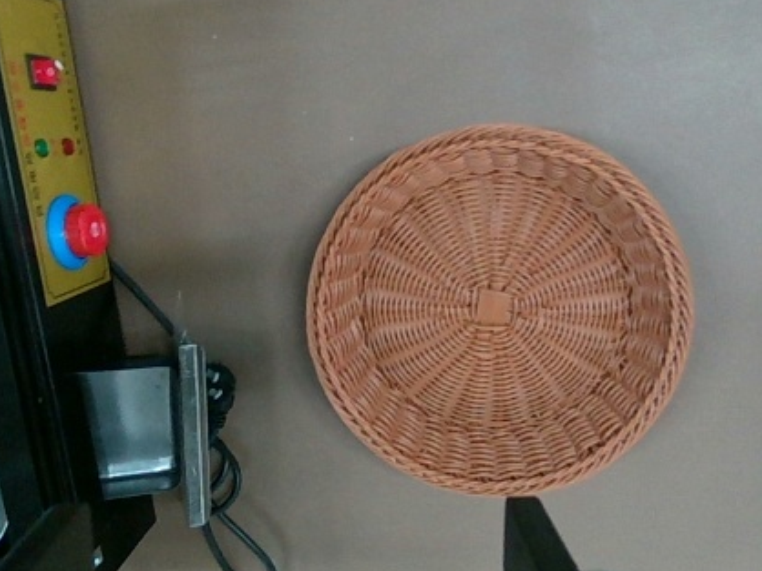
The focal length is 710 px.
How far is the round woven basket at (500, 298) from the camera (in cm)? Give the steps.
Physical size ≈ 29.0 cm
Edges: (308, 311), (691, 311)
Size in pixels = 691 - 308 = 383 px
Distance = focal length · physical size / size in pixels = 710 · 29.0 / 383 = 53.8 cm
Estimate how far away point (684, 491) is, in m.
0.613
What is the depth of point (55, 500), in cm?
52.4
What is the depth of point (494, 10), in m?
0.551
